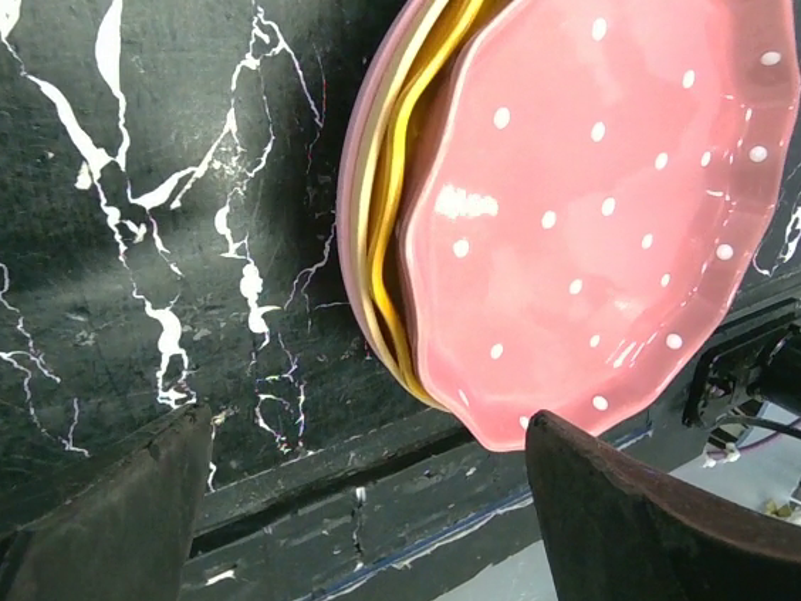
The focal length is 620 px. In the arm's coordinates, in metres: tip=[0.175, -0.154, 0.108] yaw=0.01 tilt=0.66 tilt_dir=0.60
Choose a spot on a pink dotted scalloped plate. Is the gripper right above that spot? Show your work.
Pink dotted scalloped plate: pixel (597, 174)
Spot straight below the gripper: (222, 283)
Error right in the image ~ 0.128 m
Error up in the image ~ 0.033 m
Image right, in the arm's axes = (cos(yaw), sin(yaw)) = (cos(0.01), sin(0.01)) = (1.000, 0.010)
Image up, in the arm's axes = (-sin(yaw), cos(yaw)) = (-0.010, 1.000)
Move = error right * image right + error up * image up = 0.128 * (1.000, 0.010) + 0.033 * (-0.010, 1.000) = (0.128, 0.034) m
Goal = tip + move = (0.175, -0.154) + (0.128, 0.034) = (0.303, -0.120) m
Distance to move = sqrt(0.128**2 + 0.034**2) = 0.132 m
Lined up (within 0.02 m)? 0.132 >= 0.02, so no
